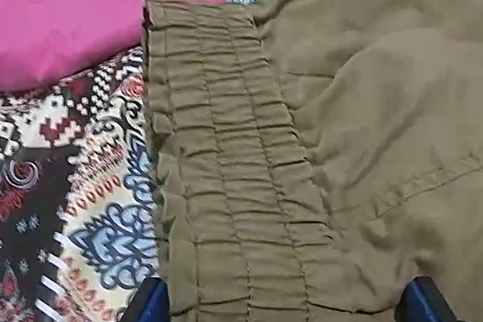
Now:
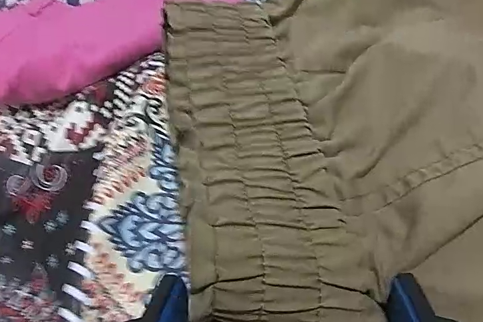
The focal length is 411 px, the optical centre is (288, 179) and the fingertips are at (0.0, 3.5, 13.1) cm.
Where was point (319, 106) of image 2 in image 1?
[306, 111]
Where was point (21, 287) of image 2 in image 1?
out of view
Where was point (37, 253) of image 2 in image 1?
[8, 255]
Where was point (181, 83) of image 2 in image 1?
[162, 81]
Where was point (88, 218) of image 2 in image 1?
[61, 230]
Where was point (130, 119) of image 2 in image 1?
[107, 123]
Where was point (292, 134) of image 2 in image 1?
[277, 139]
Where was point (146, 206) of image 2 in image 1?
[121, 219]
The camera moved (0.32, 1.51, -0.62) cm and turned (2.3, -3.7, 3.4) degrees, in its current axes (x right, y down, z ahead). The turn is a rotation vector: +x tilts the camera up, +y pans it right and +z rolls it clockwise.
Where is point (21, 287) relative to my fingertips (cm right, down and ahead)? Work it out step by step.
Match in image 1: out of view, so can't triangulate
Depth by eye ≈ 17.3 cm
Right of the camera ≈ -13.8 cm
Down from the camera ≈ 5.6 cm
Offset = (right, down, depth) - fingertips = (-13.8, 5.6, 17.3) - (0.0, 3.5, 13.1) = (-13.8, 2.1, 4.2) cm
Between the fingers? no
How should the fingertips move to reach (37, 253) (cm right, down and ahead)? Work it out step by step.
Match in image 1: (8, 255)
Lens distortion: too large to triangulate
Depth by eye ≈ 19.0 cm
Right of the camera ≈ -13.7 cm
Down from the camera ≈ 4.0 cm
Offset = (right, down, depth) - fingertips = (-13.7, 4.0, 19.0) - (0.0, 3.5, 13.1) = (-13.7, 0.5, 5.9) cm
Between the fingers? no
